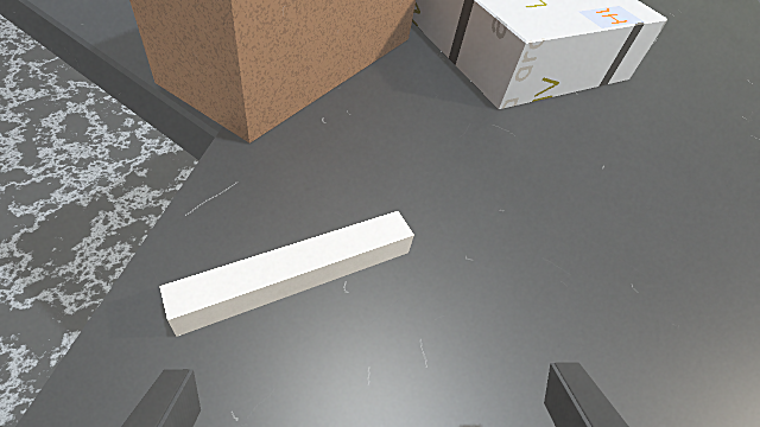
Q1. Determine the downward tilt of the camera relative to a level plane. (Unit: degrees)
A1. 50 degrees

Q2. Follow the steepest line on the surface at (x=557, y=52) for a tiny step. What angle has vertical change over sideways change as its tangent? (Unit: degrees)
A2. 90 degrees

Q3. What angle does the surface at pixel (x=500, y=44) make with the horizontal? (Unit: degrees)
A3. 90 degrees

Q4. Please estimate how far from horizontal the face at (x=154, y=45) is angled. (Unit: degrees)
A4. 90 degrees

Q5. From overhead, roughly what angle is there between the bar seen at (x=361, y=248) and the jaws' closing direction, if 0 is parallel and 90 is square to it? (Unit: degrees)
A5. 26 degrees

